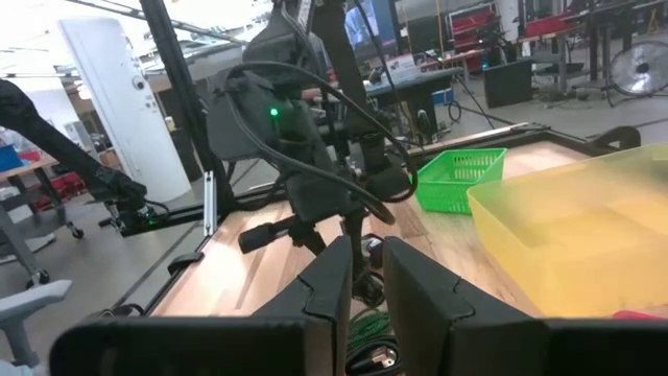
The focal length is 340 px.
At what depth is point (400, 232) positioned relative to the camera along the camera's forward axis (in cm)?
51.0

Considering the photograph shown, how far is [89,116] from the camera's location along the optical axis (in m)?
3.81

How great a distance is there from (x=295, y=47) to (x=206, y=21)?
410.4 cm

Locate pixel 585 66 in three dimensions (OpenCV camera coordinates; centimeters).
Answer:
(274.5, -135.4, 368.5)

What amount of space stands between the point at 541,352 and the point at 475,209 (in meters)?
0.40

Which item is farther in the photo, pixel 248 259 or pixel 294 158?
pixel 248 259

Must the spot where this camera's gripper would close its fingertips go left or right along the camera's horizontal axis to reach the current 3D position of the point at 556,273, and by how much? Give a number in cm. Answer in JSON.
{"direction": "right", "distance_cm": 16.7}

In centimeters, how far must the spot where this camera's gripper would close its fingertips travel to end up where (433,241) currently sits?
37.7

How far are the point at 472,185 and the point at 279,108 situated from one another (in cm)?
30.4

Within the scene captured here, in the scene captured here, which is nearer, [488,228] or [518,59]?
[488,228]

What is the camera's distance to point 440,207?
0.53 meters

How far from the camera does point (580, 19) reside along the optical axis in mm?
3562

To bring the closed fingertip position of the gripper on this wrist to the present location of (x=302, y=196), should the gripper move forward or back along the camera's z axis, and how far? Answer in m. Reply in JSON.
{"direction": "forward", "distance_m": 0.198}

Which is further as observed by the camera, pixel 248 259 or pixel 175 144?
pixel 175 144

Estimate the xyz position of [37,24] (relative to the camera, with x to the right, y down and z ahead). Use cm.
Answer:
(-308.1, -170.8, 348.4)

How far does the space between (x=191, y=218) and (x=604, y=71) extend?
4.49 metres

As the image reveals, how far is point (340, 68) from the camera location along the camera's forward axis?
61.7 cm

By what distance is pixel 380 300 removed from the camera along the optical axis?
0.37m

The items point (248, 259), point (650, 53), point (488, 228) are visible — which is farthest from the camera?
point (650, 53)

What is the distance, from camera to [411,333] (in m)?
0.08

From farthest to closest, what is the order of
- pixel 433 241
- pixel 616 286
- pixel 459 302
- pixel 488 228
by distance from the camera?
pixel 433 241 > pixel 488 228 > pixel 616 286 > pixel 459 302

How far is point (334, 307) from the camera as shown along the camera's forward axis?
0.205 feet

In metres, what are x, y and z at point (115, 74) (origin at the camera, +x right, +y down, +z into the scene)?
(-2.126, -1.114, 3.255)

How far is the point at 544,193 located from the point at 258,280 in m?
0.40

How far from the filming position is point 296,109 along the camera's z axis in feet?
1.08

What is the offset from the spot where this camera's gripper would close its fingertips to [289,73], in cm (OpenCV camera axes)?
(-5.3, -12.8, 21.0)

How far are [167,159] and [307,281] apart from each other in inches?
151.54
